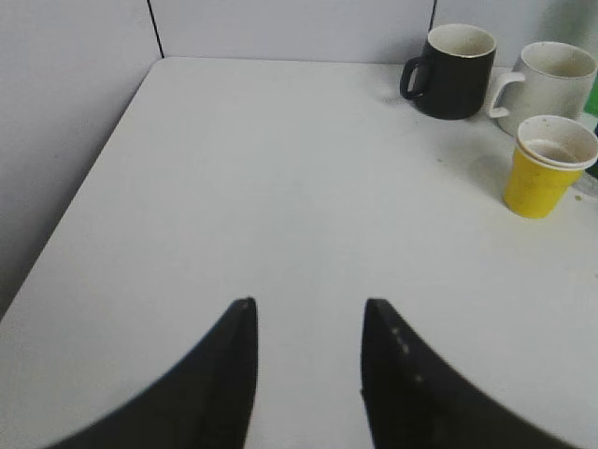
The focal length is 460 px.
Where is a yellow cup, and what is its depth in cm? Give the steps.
Location: (555, 149)
Opposite edges: (541, 217), (563, 118)
Apparent size = sqrt((563 - 541)^2 + (217 - 118)^2) = 101 px
Actual size ≈ 9.8 cm
Distance from the camera = focal length * actual size / apparent size = 460 * 9.8 / 101 = 44.6 cm
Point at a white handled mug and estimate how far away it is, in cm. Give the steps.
Location: (548, 81)
Opposite edges: (515, 64), (575, 118)
Apparent size = sqrt((575 - 515)^2 + (118 - 64)^2) = 81 px
Actual size ≈ 9.2 cm
Distance from the camera = focal length * actual size / apparent size = 460 * 9.2 / 81 = 52.2 cm
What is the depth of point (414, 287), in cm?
41.3
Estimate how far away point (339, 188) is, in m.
0.50
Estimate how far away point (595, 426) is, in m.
0.33
